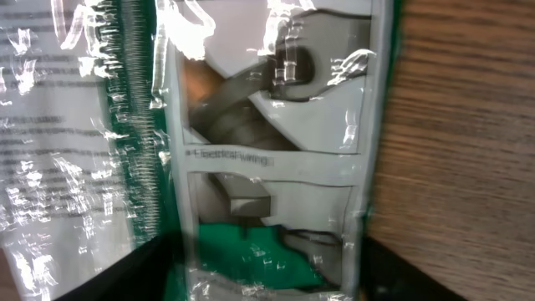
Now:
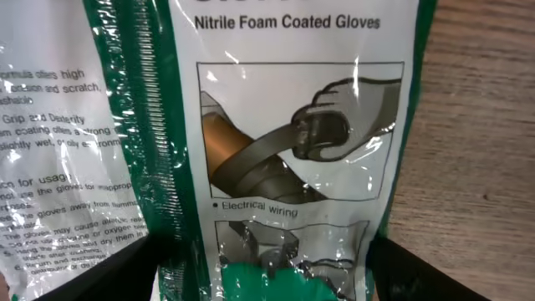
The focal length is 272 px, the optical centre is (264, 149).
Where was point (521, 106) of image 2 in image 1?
out of view
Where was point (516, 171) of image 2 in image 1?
out of view
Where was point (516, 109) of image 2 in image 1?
out of view
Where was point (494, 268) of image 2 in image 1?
out of view
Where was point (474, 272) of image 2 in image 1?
out of view
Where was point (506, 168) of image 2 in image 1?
out of view
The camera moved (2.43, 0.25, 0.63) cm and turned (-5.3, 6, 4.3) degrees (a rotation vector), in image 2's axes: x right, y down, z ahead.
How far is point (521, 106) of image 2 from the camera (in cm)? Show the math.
Same point in image 1: out of view, so can't triangulate
Depth by eye ~ 8.0 cm
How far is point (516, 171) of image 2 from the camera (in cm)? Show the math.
Same point in image 1: out of view, so can't triangulate
Depth by eye ~ 8.8 cm
